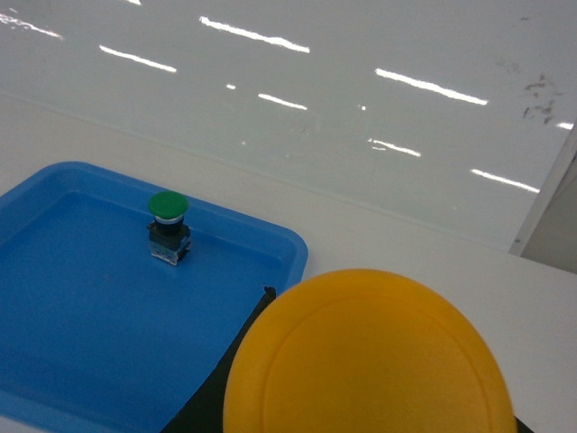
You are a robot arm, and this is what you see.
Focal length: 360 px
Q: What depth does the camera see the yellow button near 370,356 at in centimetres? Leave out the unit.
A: 6.6
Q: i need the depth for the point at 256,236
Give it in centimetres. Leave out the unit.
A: 42.7
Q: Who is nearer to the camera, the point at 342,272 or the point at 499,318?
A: point at 342,272
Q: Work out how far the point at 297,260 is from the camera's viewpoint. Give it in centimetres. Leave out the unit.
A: 39.6
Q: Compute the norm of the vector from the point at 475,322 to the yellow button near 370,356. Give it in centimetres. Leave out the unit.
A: 42.5
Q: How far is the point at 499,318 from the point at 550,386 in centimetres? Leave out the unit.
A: 8.2
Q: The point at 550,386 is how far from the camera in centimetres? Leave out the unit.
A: 38.6
